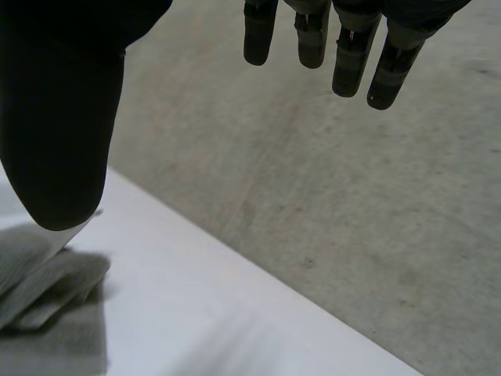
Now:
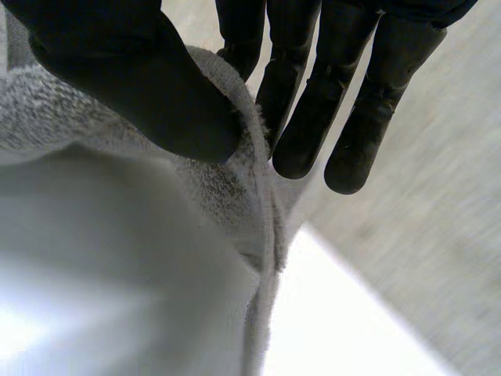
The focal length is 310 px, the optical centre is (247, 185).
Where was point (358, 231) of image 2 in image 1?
[304, 262]
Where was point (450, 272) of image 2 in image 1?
[374, 278]
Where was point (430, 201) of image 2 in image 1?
[348, 229]
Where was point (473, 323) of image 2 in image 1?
[398, 311]
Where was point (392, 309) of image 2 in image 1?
[343, 316]
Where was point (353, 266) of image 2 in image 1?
[307, 290]
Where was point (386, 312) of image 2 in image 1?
[339, 319]
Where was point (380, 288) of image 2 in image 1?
[331, 302]
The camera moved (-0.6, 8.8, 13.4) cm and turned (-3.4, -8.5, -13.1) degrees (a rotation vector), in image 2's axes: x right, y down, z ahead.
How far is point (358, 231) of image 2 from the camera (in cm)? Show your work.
Same point in image 1: (304, 262)
Lens distortion: small
Without the rotation = (304, 262) rotated by (3.4, 8.5, 13.1) degrees = (334, 262)
Disparity in y = 262 - 231 = 31 px
Pixels from centre = 262 - 185 = 77 px
Depth = (focal length * move down - pixels from centre * move ahead) / disparity = (310 * 8.8 - 77 * 13.4) / 31 = (2728 - 1031.8) / 31 = 1696.2 / 31 = 54.7 cm
